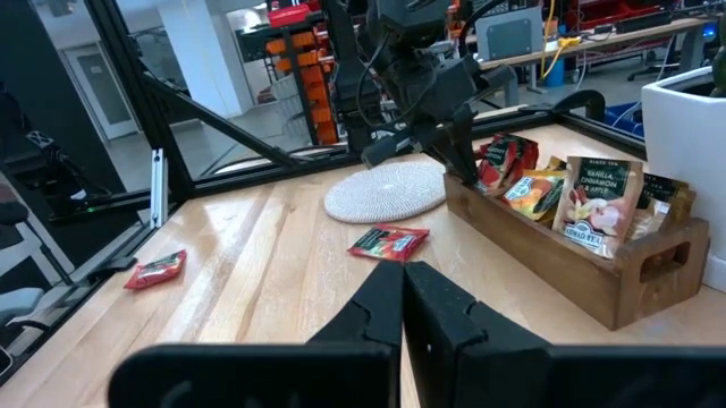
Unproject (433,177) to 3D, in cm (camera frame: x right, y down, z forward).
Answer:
(10.6, -4.3, 56.6)

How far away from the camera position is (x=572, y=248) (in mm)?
276

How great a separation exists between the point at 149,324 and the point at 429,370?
0.385 m

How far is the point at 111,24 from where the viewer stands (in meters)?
0.560

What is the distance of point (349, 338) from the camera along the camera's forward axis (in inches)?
2.38

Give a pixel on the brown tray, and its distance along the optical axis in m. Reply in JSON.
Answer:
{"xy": [567, 245], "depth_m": 0.281}

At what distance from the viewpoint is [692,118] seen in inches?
9.44

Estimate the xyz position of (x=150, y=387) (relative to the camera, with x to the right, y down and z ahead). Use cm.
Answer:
(-2.2, 1.8, 3.7)

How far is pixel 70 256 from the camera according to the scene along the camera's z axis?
2332 millimetres

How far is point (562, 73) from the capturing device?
3.411m

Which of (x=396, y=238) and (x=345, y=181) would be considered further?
(x=345, y=181)

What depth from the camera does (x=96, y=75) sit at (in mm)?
3396

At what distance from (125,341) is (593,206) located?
17.06 inches

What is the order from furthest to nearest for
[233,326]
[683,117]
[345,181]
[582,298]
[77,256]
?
1. [77,256]
2. [345,181]
3. [233,326]
4. [582,298]
5. [683,117]

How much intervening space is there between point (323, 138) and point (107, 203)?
76.70 inches

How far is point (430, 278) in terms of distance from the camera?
0.291ft

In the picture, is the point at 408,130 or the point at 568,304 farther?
the point at 408,130

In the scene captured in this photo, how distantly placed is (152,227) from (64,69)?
2.682 m
